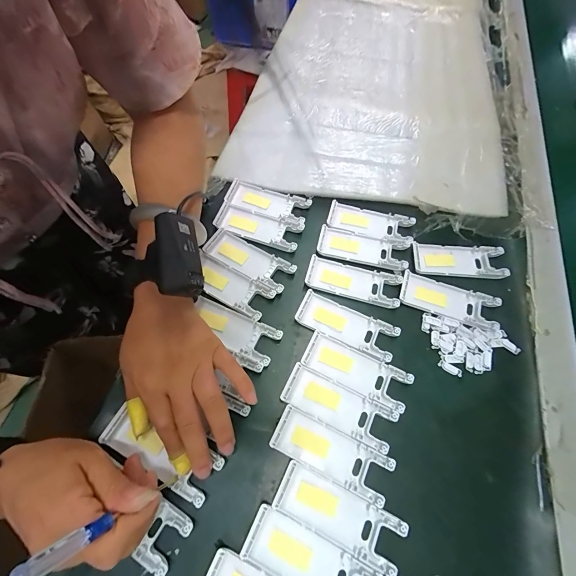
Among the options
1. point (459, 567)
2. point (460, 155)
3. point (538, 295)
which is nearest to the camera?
point (459, 567)

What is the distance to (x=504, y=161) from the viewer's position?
418 millimetres

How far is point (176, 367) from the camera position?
256mm

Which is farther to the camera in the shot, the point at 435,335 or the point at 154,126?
the point at 435,335

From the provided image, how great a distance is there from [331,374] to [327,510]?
4.44 inches

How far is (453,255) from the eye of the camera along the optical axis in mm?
367

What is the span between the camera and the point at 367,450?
272 mm

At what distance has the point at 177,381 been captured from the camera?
252 mm

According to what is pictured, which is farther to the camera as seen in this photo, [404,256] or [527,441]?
[404,256]

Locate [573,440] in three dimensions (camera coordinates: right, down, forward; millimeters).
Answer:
(261, 140, 277)

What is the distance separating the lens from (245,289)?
0.341 m

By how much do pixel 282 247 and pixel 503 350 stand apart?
0.262 meters

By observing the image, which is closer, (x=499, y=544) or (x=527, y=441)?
(x=499, y=544)

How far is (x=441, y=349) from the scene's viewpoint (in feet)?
1.036

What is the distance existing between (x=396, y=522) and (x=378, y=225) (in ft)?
0.994

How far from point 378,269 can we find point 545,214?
0.237m

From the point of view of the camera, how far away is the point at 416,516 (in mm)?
254

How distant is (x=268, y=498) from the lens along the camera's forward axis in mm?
256

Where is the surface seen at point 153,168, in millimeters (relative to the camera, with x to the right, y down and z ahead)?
(-134, -118, 300)

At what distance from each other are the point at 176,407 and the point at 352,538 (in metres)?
0.181

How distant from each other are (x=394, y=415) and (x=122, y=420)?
248 mm

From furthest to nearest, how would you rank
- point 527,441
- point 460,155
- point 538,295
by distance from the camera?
point 460,155, point 538,295, point 527,441

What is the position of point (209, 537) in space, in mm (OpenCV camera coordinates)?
(-64, 204, 247)
